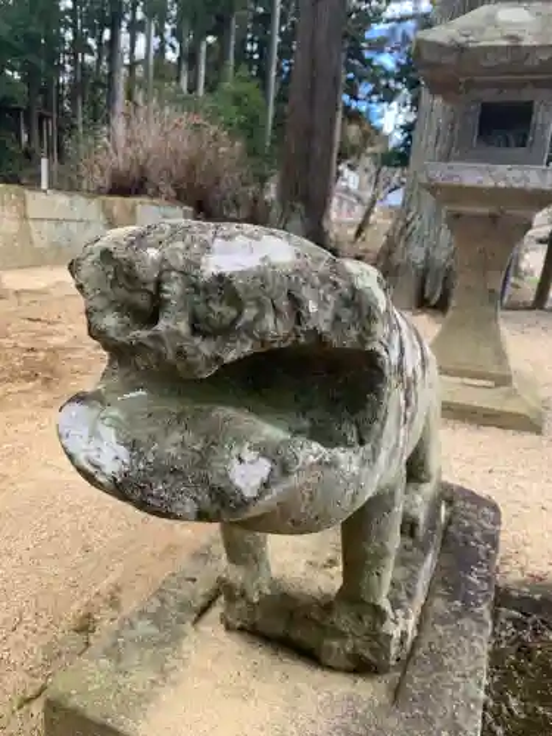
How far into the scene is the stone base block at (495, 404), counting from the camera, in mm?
Roughly 4223 millimetres
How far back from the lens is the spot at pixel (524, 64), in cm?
Roughly 394.7 centimetres
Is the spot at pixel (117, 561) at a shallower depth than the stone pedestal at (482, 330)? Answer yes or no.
Yes
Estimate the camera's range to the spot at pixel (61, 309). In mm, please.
Roughly 4997 millimetres
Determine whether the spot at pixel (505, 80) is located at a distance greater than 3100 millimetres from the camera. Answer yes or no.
Yes
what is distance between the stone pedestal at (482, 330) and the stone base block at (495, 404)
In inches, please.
Roughly 16.5 inches
